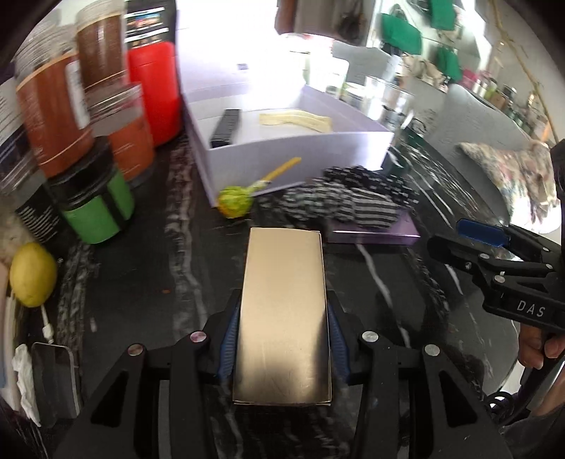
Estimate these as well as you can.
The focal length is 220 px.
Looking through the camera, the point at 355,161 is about 23.4 centimetres away.
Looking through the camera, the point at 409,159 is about 30.9 centimetres away.
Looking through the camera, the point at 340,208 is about 16.4 centimetres away.
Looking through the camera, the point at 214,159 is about 15.5 centimetres away.
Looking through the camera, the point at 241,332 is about 9.6 centimetres away.
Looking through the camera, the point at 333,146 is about 20.1 centimetres away.
